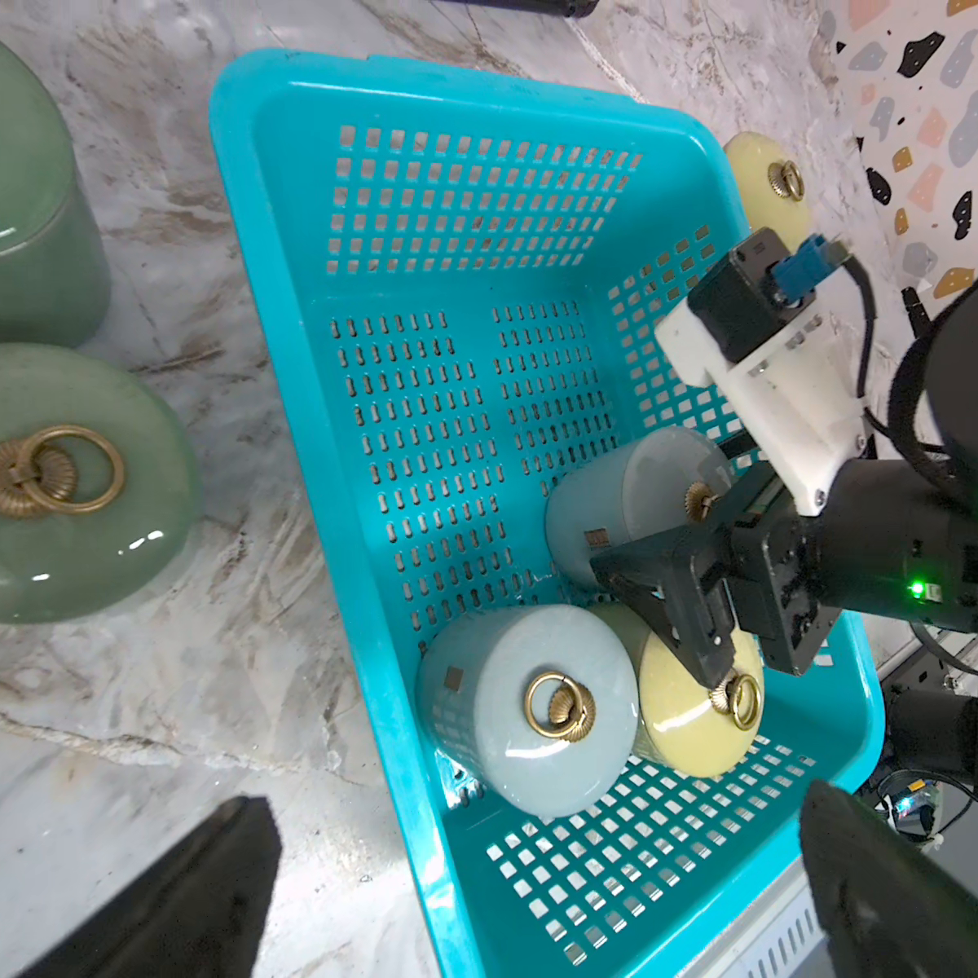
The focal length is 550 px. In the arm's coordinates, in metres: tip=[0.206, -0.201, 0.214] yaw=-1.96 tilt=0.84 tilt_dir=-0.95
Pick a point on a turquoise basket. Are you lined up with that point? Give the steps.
Turquoise basket: pixel (480, 226)
Spot straight below the gripper: (390, 733)
Error right in the picture ≈ 0.048 m
Error up in the picture ≈ 0.227 m
Picture right, in the arm's axes = (cos(yaw), sin(yaw)) = (cos(-1.96), sin(-1.96)) = (-0.379, -0.925)
Picture up, in the arm's axes = (-sin(yaw), cos(yaw)) = (0.925, -0.379)
Move = error right · picture right + error up · picture up = 0.048 · (-0.379, -0.925) + 0.227 · (0.925, -0.379) = (0.192, -0.130) m
Target = tip + move = (0.206, -0.201) + (0.192, -0.130) = (0.398, -0.331) m
Length of the move = √(0.192² + (-0.130)²) = 0.232 m
Lined up (within 0.02 m)? 0.232 ≥ 0.02, so no
